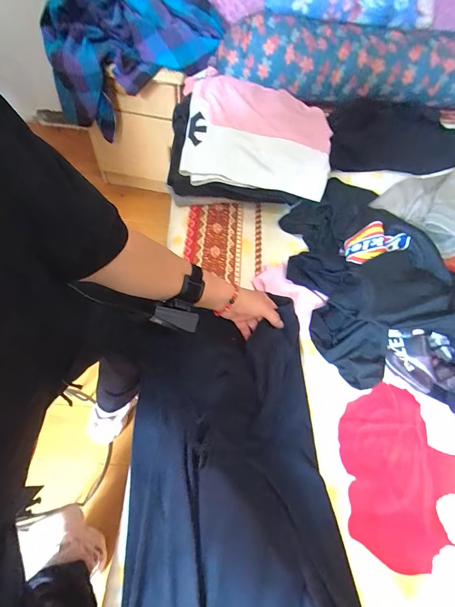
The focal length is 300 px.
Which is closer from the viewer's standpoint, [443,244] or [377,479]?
[377,479]

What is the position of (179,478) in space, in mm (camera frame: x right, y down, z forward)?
(-69, 250, 429)

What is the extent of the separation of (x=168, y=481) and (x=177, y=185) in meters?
0.586

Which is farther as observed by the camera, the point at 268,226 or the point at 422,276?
the point at 268,226

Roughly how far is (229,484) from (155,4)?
1.184 metres

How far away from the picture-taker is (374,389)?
1.712 ft

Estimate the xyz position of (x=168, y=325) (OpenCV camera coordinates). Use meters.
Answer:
(-0.089, 0.034, 0.456)

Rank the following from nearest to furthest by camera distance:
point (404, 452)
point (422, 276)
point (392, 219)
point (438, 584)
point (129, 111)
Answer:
point (438, 584) → point (404, 452) → point (422, 276) → point (392, 219) → point (129, 111)

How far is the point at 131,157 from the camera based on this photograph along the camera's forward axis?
1245 mm

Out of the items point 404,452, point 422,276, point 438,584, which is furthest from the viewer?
point 422,276

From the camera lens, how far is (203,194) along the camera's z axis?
676 mm

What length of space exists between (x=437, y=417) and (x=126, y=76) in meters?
1.180

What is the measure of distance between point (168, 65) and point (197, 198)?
57.0cm

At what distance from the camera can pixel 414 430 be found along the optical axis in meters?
0.502

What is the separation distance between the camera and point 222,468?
42.7cm

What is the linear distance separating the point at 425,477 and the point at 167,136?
3.926ft

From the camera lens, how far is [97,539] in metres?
0.720

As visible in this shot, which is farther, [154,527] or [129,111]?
[129,111]

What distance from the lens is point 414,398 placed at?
52.4 cm

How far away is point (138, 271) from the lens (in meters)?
0.422

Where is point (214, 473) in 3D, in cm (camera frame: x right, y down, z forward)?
(-1.9, 23.9, 42.4)

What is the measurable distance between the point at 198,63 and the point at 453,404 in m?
1.103

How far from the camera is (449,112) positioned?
3.101ft
